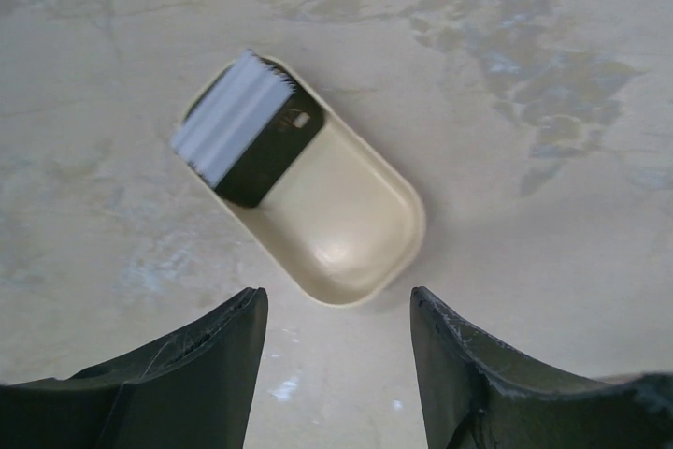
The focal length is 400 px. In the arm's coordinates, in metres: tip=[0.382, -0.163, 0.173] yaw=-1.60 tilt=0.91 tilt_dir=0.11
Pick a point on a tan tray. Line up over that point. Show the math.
Tan tray: at (336, 220)
Spot straight below the gripper: (382, 275)
Gap right in the picture ~ -0.036 m
Gap up in the picture ~ 0.041 m
Picture right, in the arm's axes = (cos(yaw), sin(yaw)) = (cos(-1.60), sin(-1.60)) = (-0.029, -1.000)
Picture up, in the arm's axes = (-sin(yaw), cos(yaw)) = (1.000, -0.029)
Move = gap right * picture right + gap up * picture up = -0.036 * (-0.029, -1.000) + 0.041 * (1.000, -0.029) = (0.042, 0.035) m
Target = tip + move = (0.382, -0.163) + (0.042, 0.035) = (0.424, -0.128) m
Distance to move = sqrt(0.042**2 + 0.035**2) = 0.055 m
Lined up to begin with (within 0.02 m)? 0.055 >= 0.02, so no
